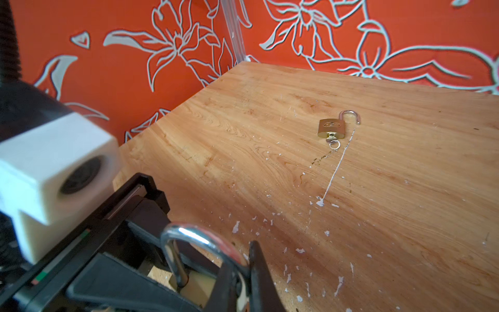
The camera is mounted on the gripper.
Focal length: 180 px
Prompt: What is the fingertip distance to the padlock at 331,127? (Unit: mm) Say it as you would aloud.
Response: Three hundred thirty-one millimetres.

